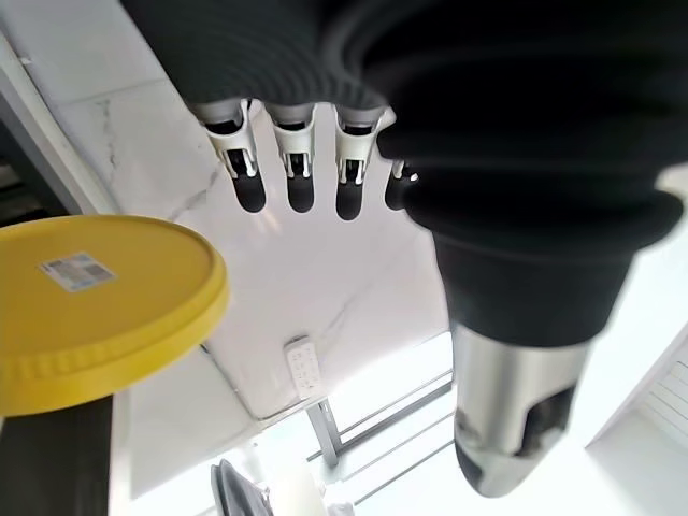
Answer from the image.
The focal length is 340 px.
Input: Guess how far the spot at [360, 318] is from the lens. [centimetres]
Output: 90.1
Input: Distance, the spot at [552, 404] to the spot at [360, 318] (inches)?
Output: 32.7
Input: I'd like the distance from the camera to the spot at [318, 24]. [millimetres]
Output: 57
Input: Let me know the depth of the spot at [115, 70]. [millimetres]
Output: 423
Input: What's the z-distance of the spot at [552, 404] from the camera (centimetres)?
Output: 7.5
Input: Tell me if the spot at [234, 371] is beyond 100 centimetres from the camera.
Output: No.
